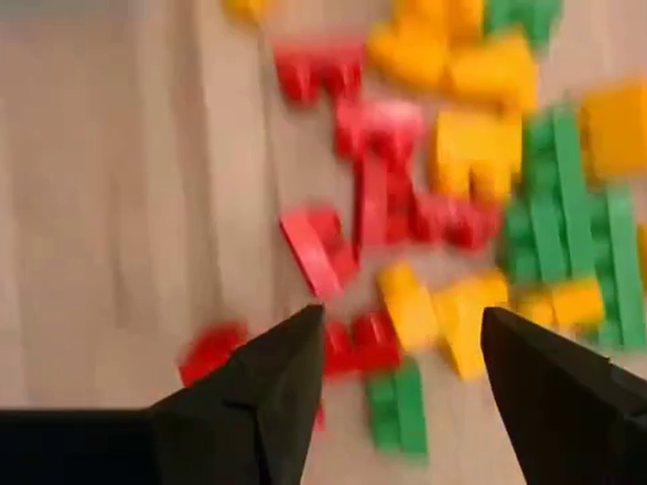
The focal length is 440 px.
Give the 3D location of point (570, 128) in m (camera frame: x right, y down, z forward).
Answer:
(0.184, -0.085, 0.306)

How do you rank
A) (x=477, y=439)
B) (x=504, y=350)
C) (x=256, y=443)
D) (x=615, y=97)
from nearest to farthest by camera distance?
(x=256, y=443) → (x=504, y=350) → (x=615, y=97) → (x=477, y=439)

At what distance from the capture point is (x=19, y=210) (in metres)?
0.33

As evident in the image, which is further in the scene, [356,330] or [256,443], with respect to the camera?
[356,330]

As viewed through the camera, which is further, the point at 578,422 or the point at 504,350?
the point at 504,350

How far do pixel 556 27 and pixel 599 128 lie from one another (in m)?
0.10

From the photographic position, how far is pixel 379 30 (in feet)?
1.05

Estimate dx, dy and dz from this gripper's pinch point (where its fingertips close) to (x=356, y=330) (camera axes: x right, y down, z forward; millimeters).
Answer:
(3, 45, 206)

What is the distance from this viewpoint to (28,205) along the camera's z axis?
0.34 metres

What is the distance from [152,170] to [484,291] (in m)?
0.26

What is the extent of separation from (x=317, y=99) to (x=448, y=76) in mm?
99

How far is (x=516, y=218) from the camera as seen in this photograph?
31.1cm

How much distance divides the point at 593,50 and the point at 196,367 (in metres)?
0.40

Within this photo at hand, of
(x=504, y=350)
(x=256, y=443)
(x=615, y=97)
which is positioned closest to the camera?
(x=256, y=443)

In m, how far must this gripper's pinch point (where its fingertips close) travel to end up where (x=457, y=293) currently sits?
0.21

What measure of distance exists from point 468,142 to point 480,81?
0.05m

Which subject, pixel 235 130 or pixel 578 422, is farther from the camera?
pixel 235 130

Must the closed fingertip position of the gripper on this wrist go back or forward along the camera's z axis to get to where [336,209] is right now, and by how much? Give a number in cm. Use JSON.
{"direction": "forward", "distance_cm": 22.7}

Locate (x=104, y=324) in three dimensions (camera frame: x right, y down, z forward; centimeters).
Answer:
(-15.8, 5.9, 33.2)

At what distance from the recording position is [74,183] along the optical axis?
335mm

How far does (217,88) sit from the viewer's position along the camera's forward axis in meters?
0.34

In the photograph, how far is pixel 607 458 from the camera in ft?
0.19

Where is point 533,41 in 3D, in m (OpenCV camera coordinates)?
(0.162, -0.156, 0.321)

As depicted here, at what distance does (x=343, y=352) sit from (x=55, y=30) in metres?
0.31

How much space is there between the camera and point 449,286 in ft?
1.01

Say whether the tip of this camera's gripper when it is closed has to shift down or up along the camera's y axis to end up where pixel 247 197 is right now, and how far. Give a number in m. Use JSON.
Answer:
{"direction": "up", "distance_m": 0.053}

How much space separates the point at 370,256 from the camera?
0.33 metres
